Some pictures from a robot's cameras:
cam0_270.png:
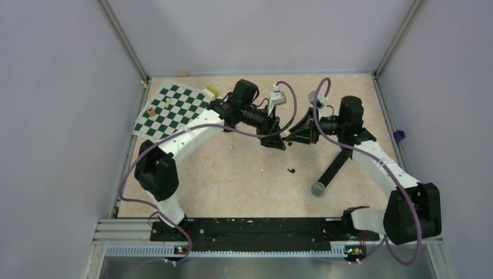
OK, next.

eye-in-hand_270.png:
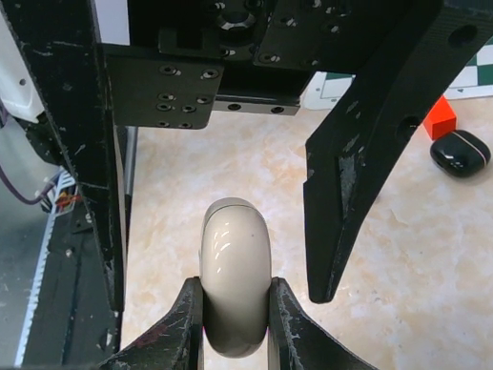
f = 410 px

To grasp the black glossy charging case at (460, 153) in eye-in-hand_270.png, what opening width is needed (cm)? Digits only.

5.1

